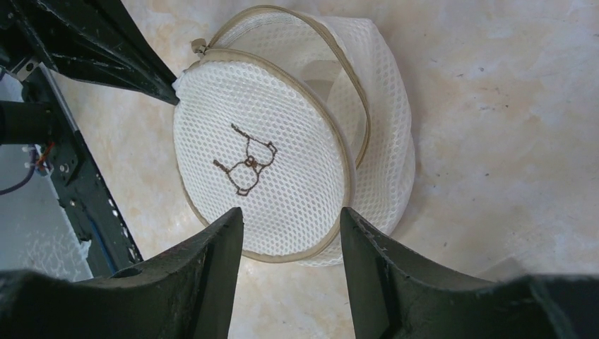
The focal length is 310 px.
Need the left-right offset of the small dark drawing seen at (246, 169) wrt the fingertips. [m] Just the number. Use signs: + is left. 0.036
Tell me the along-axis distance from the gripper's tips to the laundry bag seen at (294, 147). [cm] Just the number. 6.6
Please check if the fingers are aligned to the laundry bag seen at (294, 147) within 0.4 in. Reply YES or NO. NO.
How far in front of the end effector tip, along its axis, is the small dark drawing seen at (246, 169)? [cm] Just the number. 7.1
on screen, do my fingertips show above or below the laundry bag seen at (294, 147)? Below.
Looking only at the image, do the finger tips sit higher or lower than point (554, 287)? Higher.
